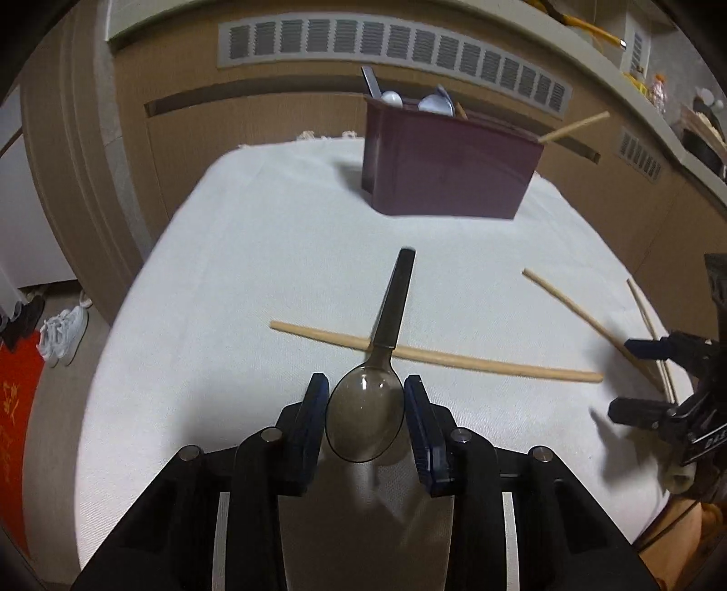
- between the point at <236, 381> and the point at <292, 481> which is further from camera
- From the camera's viewpoint, the farther of the point at <236, 381> and the point at <292, 481> is the point at <236, 381>.
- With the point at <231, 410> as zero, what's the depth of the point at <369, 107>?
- Along the optical axis, the point at <369, 107> is offset behind the point at <231, 410> by 9.5 cm.
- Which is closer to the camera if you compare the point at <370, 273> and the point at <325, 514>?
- In the depth comparison of the point at <370, 273> and the point at <325, 514>, the closer one is the point at <325, 514>.
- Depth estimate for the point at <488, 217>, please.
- The image puts the point at <488, 217> at a depth of 27.7 cm.
